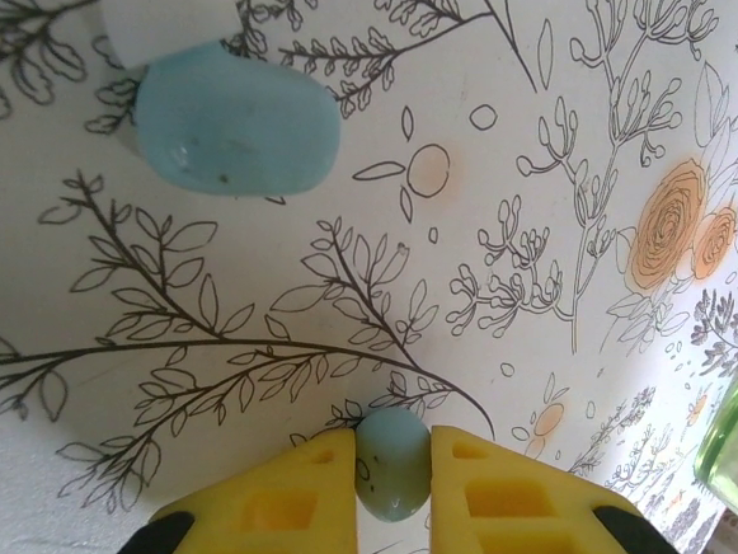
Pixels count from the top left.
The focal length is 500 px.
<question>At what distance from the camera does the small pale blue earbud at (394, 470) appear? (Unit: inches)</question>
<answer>Roughly 3.4 in from the viewpoint.</answer>
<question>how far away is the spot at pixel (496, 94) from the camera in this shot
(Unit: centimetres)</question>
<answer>I'd say 8.3 cm.</answer>
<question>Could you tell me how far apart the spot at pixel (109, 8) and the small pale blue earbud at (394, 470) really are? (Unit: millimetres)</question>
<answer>It's about 78 mm.</answer>
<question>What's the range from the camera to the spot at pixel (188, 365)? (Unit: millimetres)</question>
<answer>Depth: 70 mm.</answer>
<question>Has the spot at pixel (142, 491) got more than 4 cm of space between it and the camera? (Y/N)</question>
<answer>Y</answer>
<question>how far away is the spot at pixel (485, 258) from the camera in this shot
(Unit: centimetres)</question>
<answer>It's 9.8 cm away.</answer>
